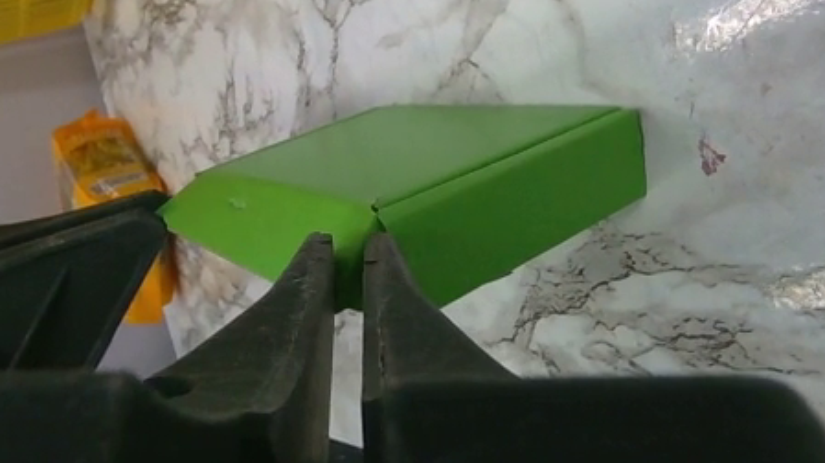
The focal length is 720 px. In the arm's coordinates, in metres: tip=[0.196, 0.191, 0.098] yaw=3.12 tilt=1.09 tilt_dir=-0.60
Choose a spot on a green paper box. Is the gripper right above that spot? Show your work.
Green paper box: at (478, 186)
Going straight down, the gripper lands at: (478, 215)
Gap right in the image ≈ 0.000 m
Gap up in the image ≈ 0.007 m
Image right, in the arm's axes = (cos(yaw), sin(yaw)) = (cos(3.12), sin(3.12)) = (-1.000, 0.022)
Image up, in the arm's axes = (-sin(yaw), cos(yaw)) = (-0.022, -1.000)
Move = gap right × image right + gap up × image up = 0.000 × (-1.000, 0.022) + 0.007 × (-0.022, -1.000) = (0.000, -0.007) m
Goal = tip + move = (0.196, 0.191) + (0.000, -0.007) = (0.196, 0.184) m
Length of the move = √(0.000² + (-0.007)²) = 0.007 m
Lined up (within 0.02 m)? 0.007 < 0.02, so yes
